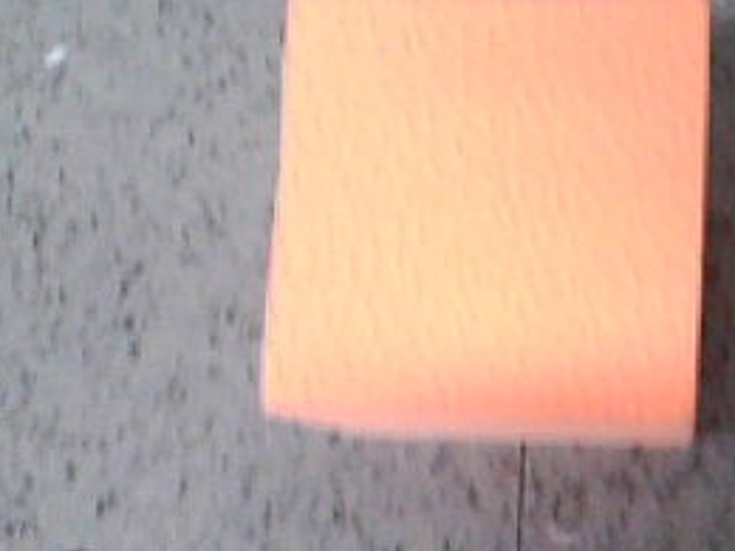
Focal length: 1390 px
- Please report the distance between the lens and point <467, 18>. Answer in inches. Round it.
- Roughly 8 in from the viewpoint.
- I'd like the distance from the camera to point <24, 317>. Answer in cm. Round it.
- About 27 cm.
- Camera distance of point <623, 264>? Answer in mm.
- Close to 187 mm.
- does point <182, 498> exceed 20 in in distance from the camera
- No
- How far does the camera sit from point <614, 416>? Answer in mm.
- Somewhere near 184 mm.
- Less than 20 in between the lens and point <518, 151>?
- Yes
